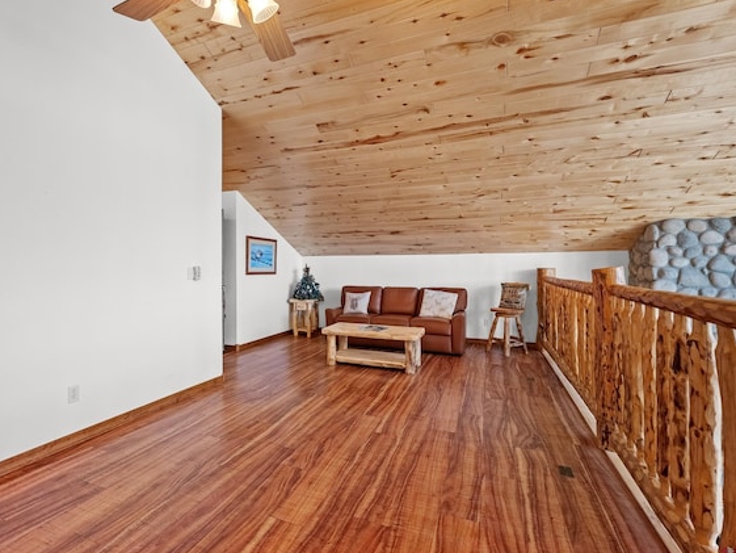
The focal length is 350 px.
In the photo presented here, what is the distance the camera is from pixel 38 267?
2.01m

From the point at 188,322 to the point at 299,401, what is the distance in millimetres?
1223

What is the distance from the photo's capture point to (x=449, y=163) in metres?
3.60

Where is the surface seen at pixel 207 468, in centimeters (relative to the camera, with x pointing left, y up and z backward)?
(92, -109, -194)

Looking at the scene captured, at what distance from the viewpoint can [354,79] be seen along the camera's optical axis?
288 cm

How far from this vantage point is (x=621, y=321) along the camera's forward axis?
2043 mm

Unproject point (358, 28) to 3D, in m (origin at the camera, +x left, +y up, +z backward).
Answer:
(0.07, 1.79, -2.51)

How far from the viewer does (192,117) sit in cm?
305

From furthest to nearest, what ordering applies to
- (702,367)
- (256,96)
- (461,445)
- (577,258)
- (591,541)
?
(577,258) > (256,96) > (461,445) > (591,541) > (702,367)

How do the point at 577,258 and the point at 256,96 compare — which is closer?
the point at 256,96

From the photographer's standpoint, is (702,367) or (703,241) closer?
(702,367)

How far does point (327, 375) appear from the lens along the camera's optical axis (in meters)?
3.67

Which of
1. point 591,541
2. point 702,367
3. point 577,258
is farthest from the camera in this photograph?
point 577,258

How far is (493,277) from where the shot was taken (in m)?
5.27

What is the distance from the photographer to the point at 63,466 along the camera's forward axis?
1.92 m

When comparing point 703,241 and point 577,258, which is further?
point 577,258

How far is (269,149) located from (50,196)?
2119 millimetres

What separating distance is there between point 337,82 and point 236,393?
2860mm

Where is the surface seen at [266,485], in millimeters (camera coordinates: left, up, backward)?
(532, -1088, -1791)

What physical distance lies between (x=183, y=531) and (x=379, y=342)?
11.7 ft

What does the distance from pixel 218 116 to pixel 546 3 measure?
2.79 meters

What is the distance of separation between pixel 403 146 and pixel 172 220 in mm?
2247

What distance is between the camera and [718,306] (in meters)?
1.09
